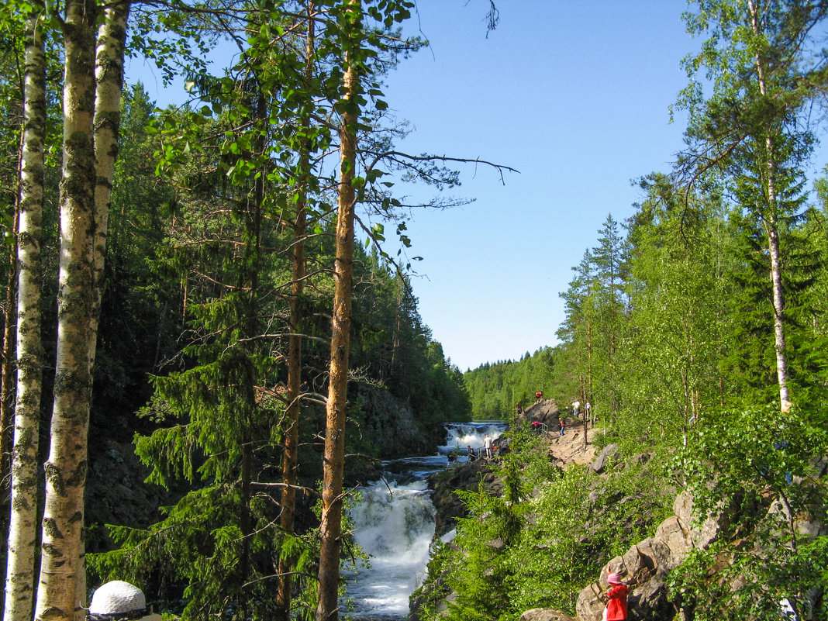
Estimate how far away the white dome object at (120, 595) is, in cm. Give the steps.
Opposite edges: (89, 608), (145, 601)
Actual size ≈ 38.2 cm
Apparent size = sqrt((145 - 89)^2 + (608 - 601)^2) = 56 px
Focal length ≈ 550 px
Distance from the camera = focal length * actual size / apparent size = 550 * 38.2 / 56 = 375.2 cm
